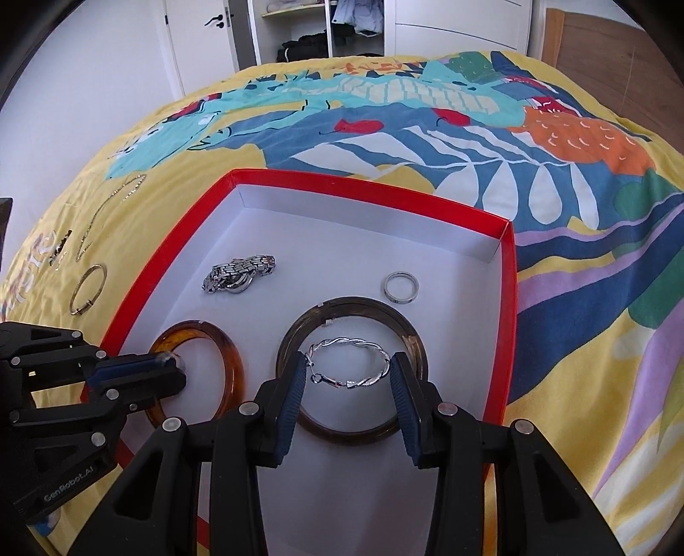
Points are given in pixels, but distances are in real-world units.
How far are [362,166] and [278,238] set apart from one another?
10.0 centimetres

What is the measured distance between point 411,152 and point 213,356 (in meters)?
0.235

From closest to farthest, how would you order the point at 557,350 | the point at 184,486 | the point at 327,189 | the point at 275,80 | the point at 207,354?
the point at 184,486
the point at 557,350
the point at 207,354
the point at 327,189
the point at 275,80

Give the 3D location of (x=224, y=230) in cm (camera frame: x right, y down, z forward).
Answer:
(-9.9, -4.9, 19.1)

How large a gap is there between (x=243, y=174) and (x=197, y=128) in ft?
1.175

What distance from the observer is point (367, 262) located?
0.532 feet

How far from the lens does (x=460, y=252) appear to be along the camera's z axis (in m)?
0.156

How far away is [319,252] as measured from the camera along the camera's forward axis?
6.65 inches

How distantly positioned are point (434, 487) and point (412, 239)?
0.472 feet

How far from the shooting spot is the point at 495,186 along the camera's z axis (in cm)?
19.7

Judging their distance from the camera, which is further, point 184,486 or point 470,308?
point 470,308

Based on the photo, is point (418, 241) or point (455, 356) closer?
point (455, 356)

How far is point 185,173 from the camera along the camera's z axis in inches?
10.23

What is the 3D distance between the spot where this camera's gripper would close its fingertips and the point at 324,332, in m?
0.022

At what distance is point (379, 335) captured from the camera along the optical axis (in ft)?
0.445

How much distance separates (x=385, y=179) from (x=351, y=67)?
0.708m

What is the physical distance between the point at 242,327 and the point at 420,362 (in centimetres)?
10.0

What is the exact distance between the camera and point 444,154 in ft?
0.742

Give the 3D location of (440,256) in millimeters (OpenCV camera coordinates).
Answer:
(59, -22, 159)

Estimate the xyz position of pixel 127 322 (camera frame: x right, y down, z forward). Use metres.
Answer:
(-0.140, 0.020, 0.124)

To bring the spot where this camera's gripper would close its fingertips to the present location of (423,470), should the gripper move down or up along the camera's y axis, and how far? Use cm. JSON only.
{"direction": "down", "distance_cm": 4.5}

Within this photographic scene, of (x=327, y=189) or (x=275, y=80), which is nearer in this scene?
(x=327, y=189)

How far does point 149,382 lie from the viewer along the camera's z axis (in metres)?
0.102

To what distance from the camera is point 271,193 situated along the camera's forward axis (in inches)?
7.20

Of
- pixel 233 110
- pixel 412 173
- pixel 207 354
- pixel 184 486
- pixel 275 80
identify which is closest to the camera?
pixel 184 486

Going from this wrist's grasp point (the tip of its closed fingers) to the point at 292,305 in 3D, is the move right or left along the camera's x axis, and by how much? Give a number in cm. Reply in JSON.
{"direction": "left", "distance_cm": 3.3}

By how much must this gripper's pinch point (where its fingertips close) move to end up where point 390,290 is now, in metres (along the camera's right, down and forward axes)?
(0.024, -0.037, 0.022)
